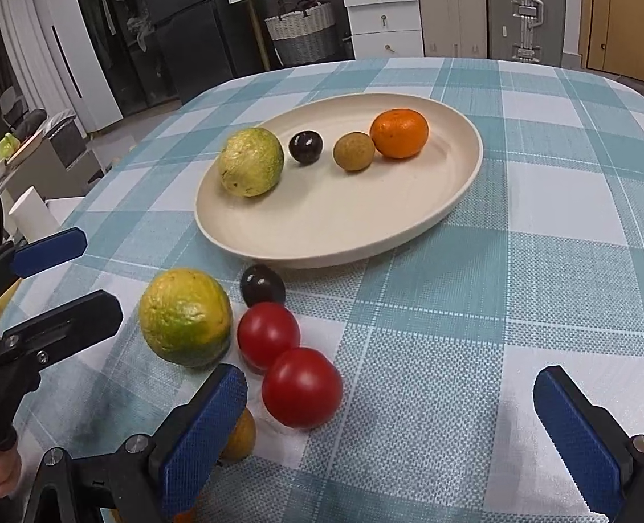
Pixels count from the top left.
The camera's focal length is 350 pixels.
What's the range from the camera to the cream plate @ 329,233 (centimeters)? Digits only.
20.6
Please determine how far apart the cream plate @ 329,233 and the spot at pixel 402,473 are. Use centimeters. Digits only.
13.7
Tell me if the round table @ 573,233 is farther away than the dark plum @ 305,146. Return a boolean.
False
